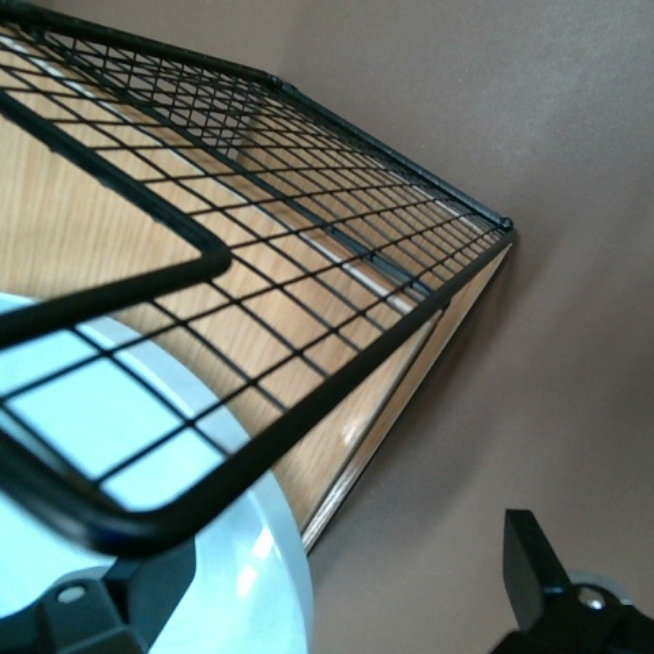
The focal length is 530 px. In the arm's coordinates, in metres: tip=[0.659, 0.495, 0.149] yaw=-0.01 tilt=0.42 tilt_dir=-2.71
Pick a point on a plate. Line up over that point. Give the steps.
Plate: pixel (87, 409)
Going straight down, the gripper lands at: (466, 361)
Offset right in the image ≈ -0.094 m
Offset up in the image ≈ 0.028 m (measured parallel to the ground, though from here the point appears below the landing spot)
Image right, in the arm's axes = (cos(yaw), sin(yaw)) = (cos(-0.01), sin(-0.01)) = (1.000, -0.010)
Image up, in the arm's axes = (-sin(yaw), cos(yaw)) = (0.010, 1.000)
Move = offset right · image right + offset up · image up = -0.094 · (1.000, -0.010) + 0.028 · (0.010, 1.000) = (-0.094, 0.029) m
New position = tip + move = (0.659, 0.495) + (-0.094, 0.029) = (0.565, 0.524) m
Length of the move = √((-0.094)² + 0.029²) = 0.098 m
Already lined up (within 0.02 m)? 0.098 ≥ 0.02, so no
